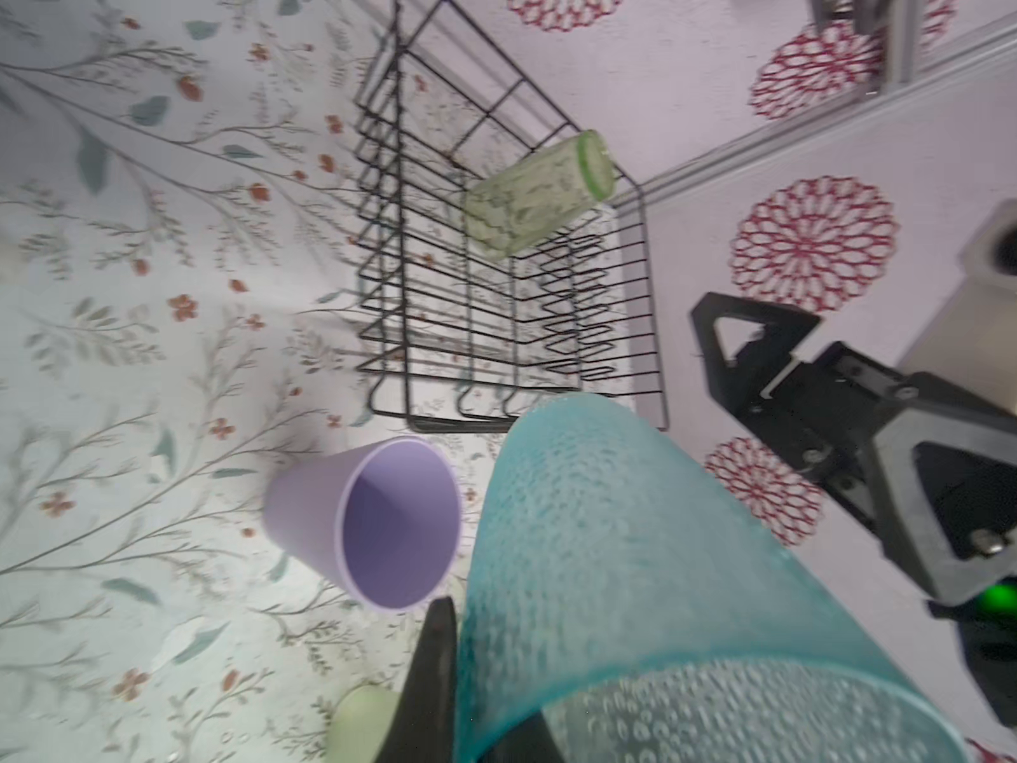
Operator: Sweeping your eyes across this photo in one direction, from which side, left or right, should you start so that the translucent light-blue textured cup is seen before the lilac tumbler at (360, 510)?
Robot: Right.
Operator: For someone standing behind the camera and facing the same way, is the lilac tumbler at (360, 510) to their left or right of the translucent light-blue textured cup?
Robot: Left.
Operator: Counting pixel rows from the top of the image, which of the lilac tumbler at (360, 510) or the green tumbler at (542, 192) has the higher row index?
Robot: The lilac tumbler.
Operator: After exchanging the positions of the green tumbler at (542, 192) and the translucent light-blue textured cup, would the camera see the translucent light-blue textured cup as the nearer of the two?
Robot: No.
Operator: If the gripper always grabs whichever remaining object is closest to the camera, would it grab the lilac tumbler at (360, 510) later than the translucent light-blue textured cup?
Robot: Yes.
